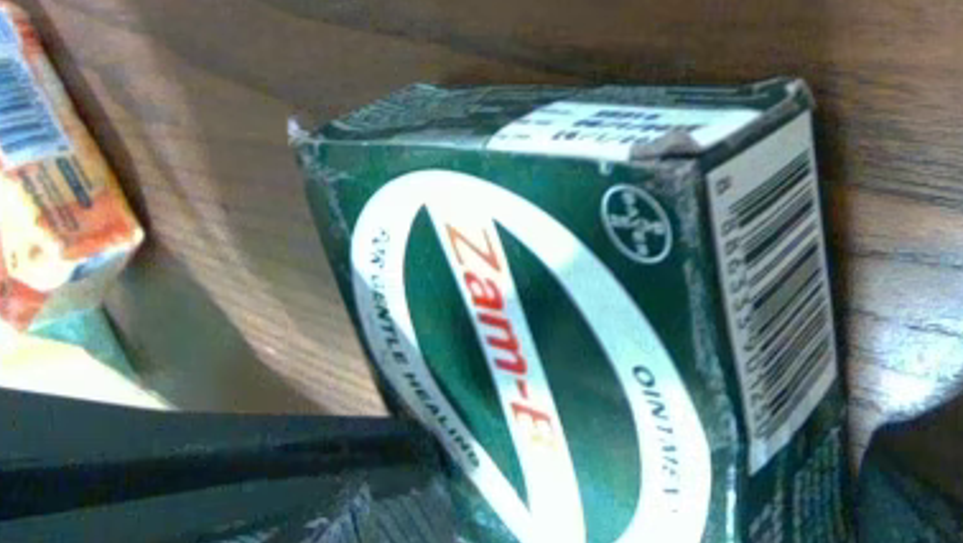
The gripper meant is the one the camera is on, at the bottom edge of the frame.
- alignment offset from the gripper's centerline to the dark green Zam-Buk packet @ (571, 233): 0 centimeters left, then 4 centimeters up
